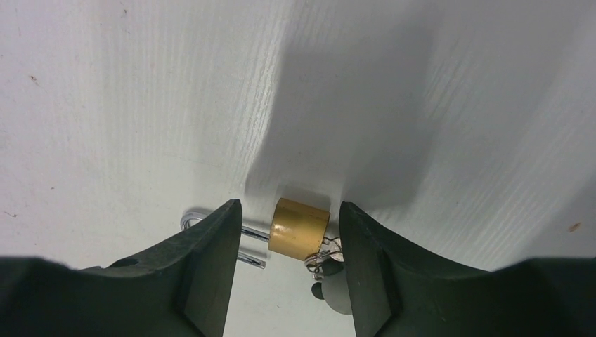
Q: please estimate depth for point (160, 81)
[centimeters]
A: 13.9 centimeters
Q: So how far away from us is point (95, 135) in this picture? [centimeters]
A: 16.1 centimeters
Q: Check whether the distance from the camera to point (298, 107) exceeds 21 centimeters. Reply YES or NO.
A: NO
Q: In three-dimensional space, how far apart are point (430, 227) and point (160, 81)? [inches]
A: 5.7 inches
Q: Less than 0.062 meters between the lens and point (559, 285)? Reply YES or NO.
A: YES
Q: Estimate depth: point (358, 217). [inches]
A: 4.5 inches
